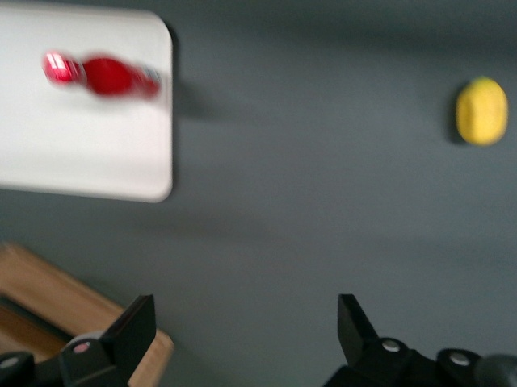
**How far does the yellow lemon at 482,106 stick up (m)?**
approx. 0.053 metres

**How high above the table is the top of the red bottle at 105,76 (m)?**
approx. 0.184 metres

